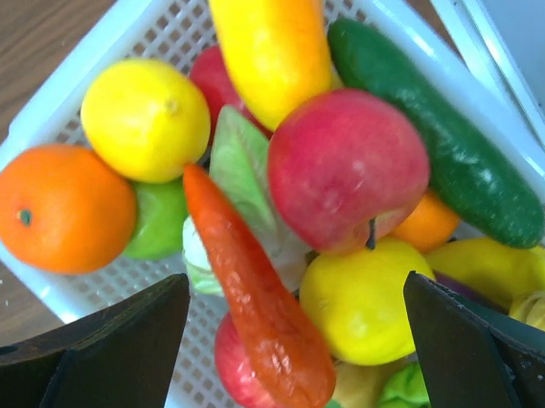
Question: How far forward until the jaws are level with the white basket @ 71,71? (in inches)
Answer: 4.8 in

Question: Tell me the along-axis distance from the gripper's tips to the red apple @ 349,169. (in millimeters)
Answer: 35 mm

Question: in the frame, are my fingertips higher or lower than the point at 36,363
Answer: higher

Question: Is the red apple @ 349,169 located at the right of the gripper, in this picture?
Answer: yes

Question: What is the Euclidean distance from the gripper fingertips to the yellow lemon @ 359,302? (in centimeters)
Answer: 5.8 cm

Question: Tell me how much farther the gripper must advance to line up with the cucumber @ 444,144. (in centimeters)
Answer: 7.9 cm

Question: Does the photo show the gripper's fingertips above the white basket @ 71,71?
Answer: no

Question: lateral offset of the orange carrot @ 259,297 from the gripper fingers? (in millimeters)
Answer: 18 mm to the left

